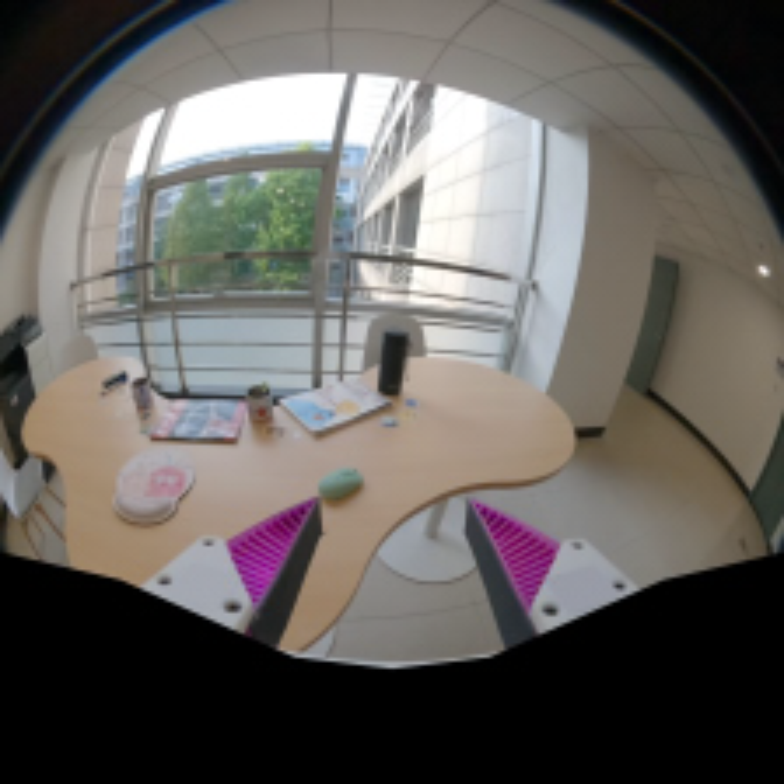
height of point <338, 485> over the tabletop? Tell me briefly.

It's 0.028 meters up.

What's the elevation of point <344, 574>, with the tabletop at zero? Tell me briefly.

It's 0.000 meters up.

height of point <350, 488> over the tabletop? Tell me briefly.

Its height is 0.016 meters.

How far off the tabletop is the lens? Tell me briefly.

It's 0.479 meters up.

